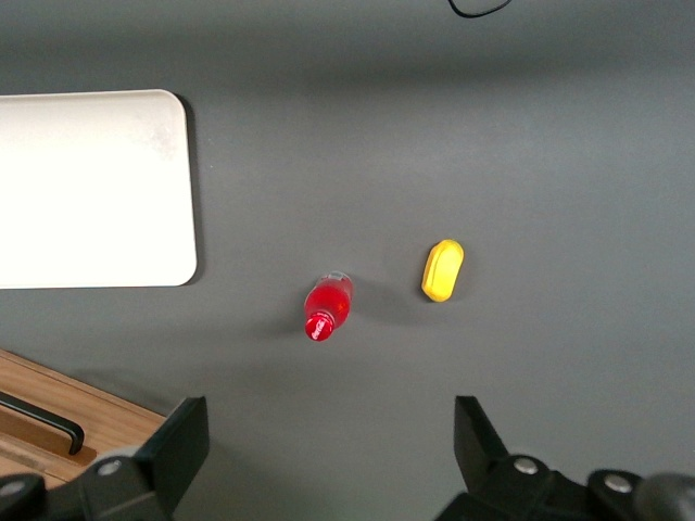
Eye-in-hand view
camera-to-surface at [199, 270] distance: 0.595 m
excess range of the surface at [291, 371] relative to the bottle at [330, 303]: 0.144 m
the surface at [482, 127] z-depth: 0.559 m
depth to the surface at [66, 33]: 0.554 m
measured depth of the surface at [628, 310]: 0.590 m
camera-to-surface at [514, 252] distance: 0.582 m
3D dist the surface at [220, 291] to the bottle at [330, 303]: 0.209 m
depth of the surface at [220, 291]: 0.599 m
